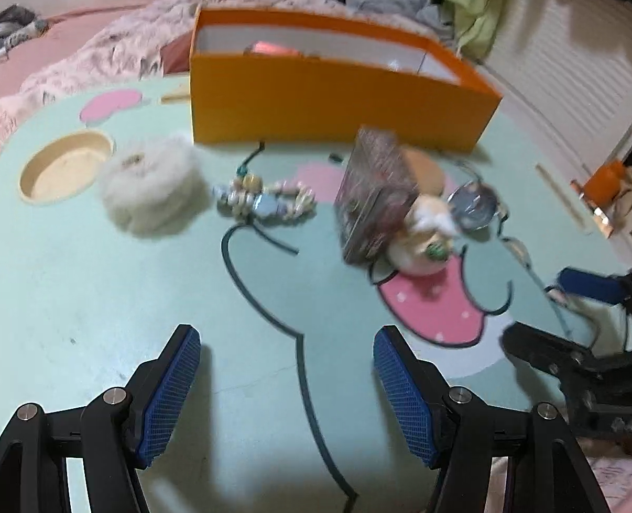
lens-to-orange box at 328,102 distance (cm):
19
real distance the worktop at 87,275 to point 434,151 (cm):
26
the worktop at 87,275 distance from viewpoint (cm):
13
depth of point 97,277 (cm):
13
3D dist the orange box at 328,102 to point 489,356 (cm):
18
